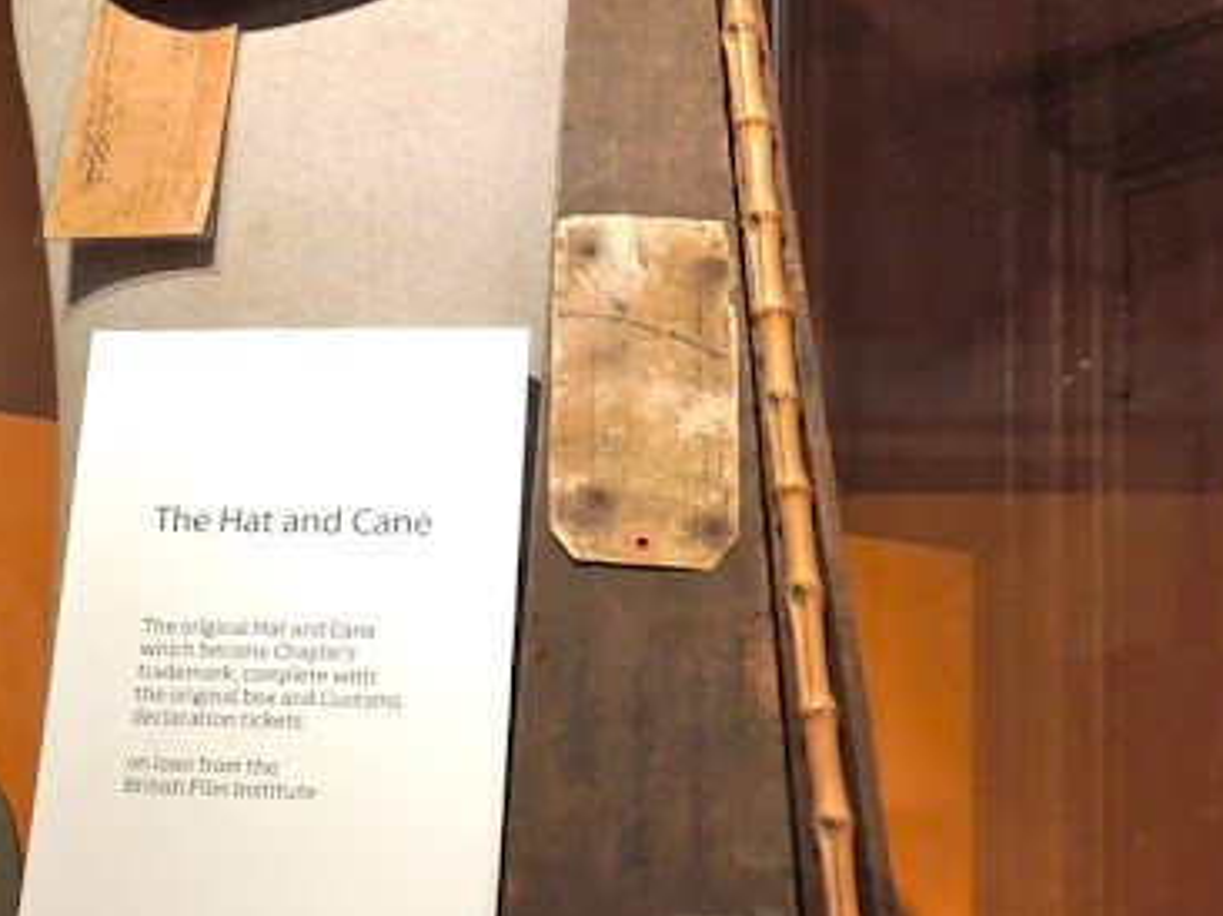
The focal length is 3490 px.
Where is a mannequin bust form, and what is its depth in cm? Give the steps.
Position in the image: (329, 118)
Edge pixels: (48, 259), (563, 5)
Size in the image = sqrt((563 - 48)**2 + (259 - 5)**2) = 574 px
Real size ~ 27.2 cm
Depth = focal length * real size / size in the image = 3490 * 27.2 / 574 = 165.4 cm
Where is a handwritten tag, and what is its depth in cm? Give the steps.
Position in the image: (142, 132)
Edge pixels: (111, 239), (172, 28)
Size in the image = sqrt((172 - 111)**2 + (239 - 28)**2) = 220 px
Real size ~ 10.4 cm
Depth = focal length * real size / size in the image = 3490 * 10.4 / 220 = 165.0 cm
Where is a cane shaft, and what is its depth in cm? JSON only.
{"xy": [766, 376], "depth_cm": 152.6}
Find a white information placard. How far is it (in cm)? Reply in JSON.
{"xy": [282, 666], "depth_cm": 158.1}
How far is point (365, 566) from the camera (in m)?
1.578
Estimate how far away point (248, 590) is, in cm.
159.4
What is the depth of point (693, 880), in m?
1.478
